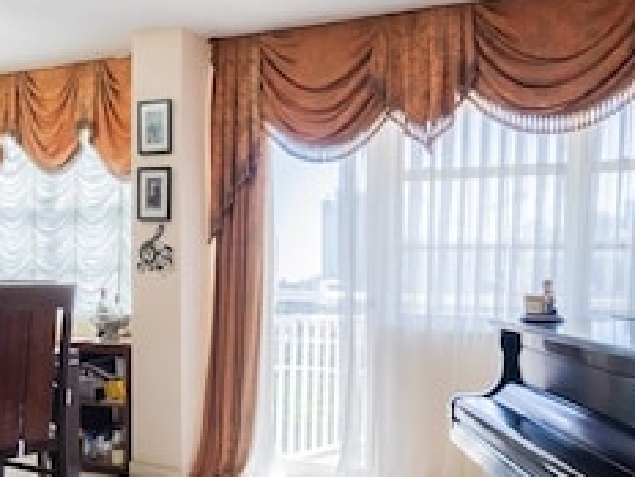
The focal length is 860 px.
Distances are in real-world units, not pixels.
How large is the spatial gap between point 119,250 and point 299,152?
5.33 ft

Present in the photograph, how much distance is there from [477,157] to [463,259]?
1.60 ft

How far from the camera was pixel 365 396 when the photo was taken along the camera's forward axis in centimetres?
439

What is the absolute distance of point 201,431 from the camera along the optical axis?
15.8 feet

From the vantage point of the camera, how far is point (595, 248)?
377cm

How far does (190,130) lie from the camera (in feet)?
16.0

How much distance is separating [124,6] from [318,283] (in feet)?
5.52

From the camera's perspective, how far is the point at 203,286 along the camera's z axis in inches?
193

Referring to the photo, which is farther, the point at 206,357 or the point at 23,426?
the point at 206,357

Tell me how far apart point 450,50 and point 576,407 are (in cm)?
234

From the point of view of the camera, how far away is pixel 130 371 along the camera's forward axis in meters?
4.99

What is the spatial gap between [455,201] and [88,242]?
2.64 meters

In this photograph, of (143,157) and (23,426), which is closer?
(23,426)

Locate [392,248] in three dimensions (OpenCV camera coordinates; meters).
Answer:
(0.39, 0.05, 4.33)

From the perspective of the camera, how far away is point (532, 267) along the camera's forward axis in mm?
3938

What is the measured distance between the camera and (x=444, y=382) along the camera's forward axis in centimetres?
413

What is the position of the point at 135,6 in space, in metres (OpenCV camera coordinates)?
(-0.86, -1.12, 4.50)

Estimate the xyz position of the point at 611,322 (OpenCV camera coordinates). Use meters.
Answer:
(0.96, 0.27, 2.68)

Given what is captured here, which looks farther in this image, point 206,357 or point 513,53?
point 206,357

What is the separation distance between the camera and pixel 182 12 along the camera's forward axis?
4533mm

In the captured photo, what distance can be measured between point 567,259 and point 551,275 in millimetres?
107
